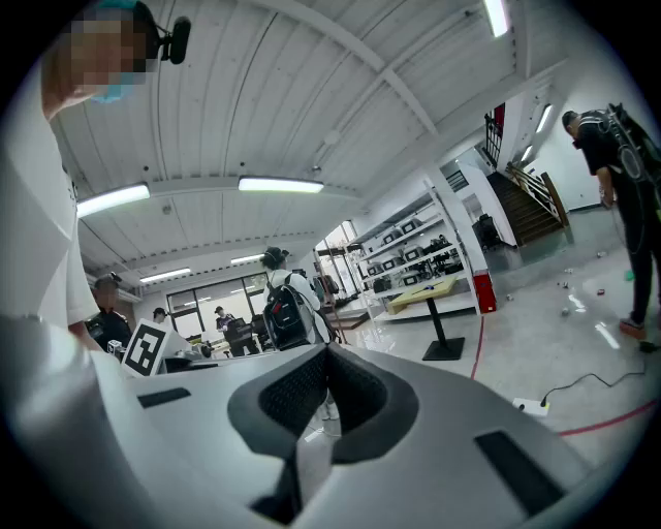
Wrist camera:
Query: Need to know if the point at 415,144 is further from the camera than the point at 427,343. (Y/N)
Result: Y
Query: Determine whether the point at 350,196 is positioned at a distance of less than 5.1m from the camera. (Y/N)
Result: Y
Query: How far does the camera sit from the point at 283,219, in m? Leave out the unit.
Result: 3.27
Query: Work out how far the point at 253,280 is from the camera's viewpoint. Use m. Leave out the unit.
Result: 5.03
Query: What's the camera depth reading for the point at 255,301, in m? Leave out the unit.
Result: 4.81
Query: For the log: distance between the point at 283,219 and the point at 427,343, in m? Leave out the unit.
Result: 3.41
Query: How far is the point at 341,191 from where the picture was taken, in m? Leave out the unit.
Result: 2.86
